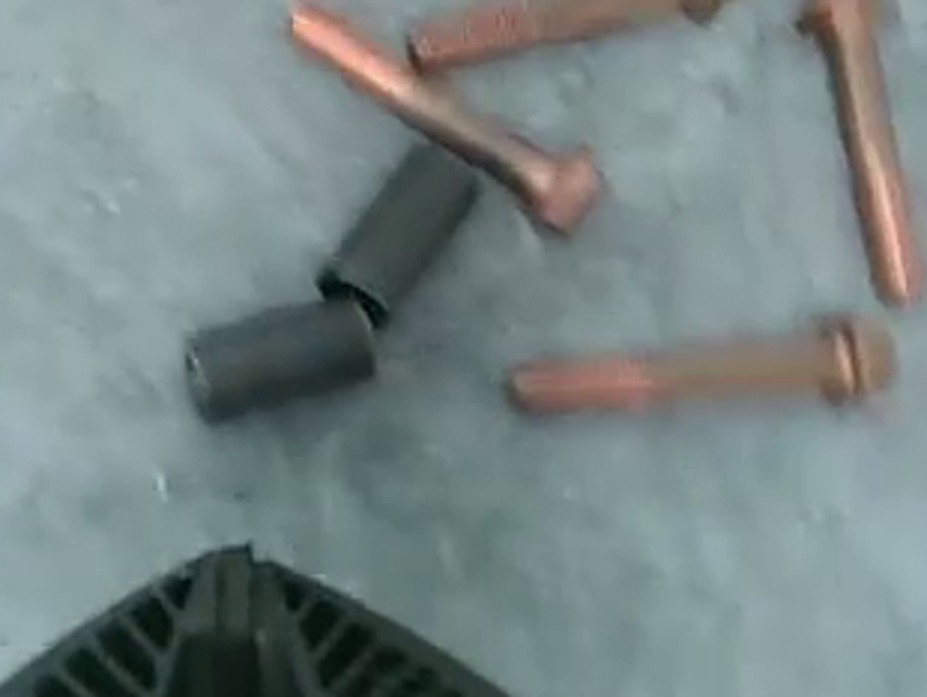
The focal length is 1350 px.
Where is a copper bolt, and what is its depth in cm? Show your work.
Location: (557, 186)
Edges: (319, 6), (591, 206)
Span in the image = √((591 − 319)² + (206 − 6)²) = 338 px
Real span ≈ 7.1 cm
Depth = focal length × real span / span in the image = 1350 × 7.1 / 338 = 28.4 cm
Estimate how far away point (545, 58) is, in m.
0.291
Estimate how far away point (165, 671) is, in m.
0.107
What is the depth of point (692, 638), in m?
0.253
